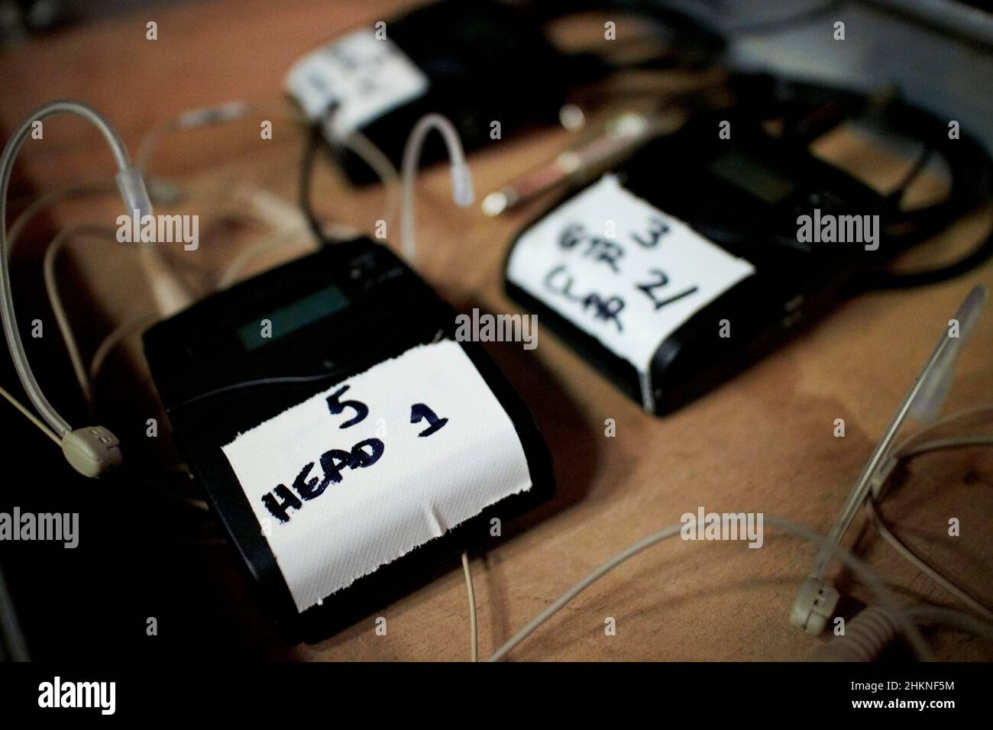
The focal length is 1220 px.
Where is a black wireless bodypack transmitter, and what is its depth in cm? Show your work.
Location: (344, 429)
Edges: (207, 298), (463, 548)
Apparent size = √((463 − 207)² + (548 − 298)²) = 358 px
True size ≈ 8.5 cm
Distance = focal length × true size ÷ apparent size = 1220 × 8.5 ÷ 358 = 29.0 cm
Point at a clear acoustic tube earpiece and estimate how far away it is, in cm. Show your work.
Location: (410, 174)
Edges: (410, 263), (446, 118)
Apparent size = √((446 − 410)² + (263 − 118)²) = 149 px
True size ≈ 4.3 cm
Distance = focal length × true size ÷ apparent size = 1220 × 4.3 ÷ 149 = 35.2 cm
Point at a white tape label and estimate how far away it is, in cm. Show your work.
Location: (378, 468)
Edges: (262, 528), (500, 405)
Apparent size = √((500 − 262)² + (528 − 405)²) = 268 px
True size ≈ 6.3 cm
Distance = focal length × true size ÷ apparent size = 1220 × 6.3 ÷ 268 = 28.7 cm
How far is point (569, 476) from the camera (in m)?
0.312
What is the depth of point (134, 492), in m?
0.305
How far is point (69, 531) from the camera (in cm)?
28.2
